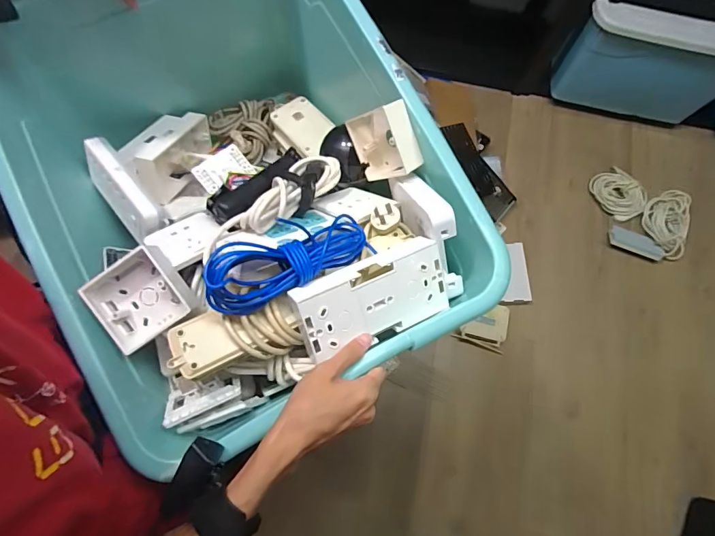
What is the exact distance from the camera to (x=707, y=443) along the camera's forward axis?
1354 millimetres

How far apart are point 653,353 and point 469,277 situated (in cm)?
131.8

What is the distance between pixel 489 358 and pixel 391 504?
0.619 meters

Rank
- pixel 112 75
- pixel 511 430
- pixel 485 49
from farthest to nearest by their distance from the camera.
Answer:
1. pixel 485 49
2. pixel 511 430
3. pixel 112 75

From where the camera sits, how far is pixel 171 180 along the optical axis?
71.6cm

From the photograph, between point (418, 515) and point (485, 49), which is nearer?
point (418, 515)

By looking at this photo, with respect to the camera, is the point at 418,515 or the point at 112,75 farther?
the point at 418,515

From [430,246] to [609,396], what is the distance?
4.175 ft

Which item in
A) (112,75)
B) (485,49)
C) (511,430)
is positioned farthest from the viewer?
(485,49)

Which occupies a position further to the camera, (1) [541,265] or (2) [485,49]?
(2) [485,49]

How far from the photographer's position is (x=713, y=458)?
1343 millimetres

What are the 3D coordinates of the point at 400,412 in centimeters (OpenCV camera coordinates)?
(15.5, 52.0, 147.2)

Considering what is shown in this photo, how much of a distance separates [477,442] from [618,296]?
750 mm

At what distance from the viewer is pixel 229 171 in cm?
62.9

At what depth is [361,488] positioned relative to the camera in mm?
1490

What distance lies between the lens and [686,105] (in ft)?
5.221

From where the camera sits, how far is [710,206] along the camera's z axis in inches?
64.54

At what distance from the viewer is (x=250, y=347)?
0.428 metres

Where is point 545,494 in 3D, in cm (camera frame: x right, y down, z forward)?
(61.2, 73.9, 133.7)

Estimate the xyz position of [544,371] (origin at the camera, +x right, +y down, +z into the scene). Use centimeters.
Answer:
(63.8, 35.4, 139.7)

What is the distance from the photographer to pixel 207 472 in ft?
1.214

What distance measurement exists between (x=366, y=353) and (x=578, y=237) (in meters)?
1.462

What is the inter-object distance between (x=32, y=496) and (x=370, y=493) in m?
1.427
